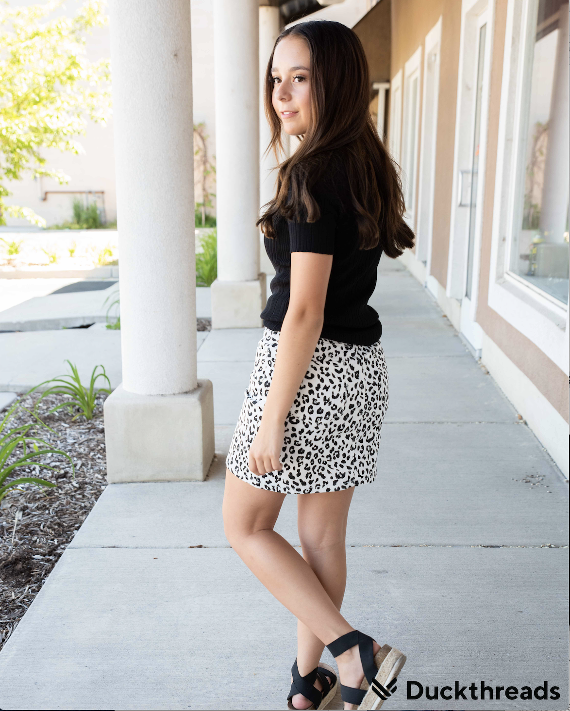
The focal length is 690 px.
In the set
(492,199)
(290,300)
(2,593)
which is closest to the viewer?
(290,300)

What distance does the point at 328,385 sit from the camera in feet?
5.15

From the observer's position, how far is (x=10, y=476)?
11.2 ft

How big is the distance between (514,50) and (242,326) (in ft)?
10.9

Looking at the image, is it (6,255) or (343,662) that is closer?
(343,662)

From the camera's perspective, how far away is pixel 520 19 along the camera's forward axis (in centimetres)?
427

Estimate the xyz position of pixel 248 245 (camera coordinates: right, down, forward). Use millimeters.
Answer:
(-340, -1038, 6480)

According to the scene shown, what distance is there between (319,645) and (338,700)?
231 millimetres

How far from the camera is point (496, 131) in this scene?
4.77 metres

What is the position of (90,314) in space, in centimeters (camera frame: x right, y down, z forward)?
(-203, -43, 719)

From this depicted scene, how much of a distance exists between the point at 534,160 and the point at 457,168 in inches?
85.5

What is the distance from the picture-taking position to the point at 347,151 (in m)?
1.51

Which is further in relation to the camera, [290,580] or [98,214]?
[98,214]

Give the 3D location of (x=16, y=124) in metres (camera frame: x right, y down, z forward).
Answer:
(-3.96, -3.42, 10.19)

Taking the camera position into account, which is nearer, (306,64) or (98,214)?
(306,64)

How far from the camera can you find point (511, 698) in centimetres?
188

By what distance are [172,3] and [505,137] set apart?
96.2 inches

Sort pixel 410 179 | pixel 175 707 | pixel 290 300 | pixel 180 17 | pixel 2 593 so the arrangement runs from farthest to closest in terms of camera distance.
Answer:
pixel 410 179 > pixel 180 17 > pixel 2 593 > pixel 175 707 > pixel 290 300

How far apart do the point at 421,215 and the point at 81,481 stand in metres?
6.58

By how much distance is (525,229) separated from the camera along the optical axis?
4301 millimetres

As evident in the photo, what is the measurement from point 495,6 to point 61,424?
4043 millimetres

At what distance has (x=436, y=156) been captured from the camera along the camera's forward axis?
7559mm

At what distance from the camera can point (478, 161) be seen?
18.5 feet
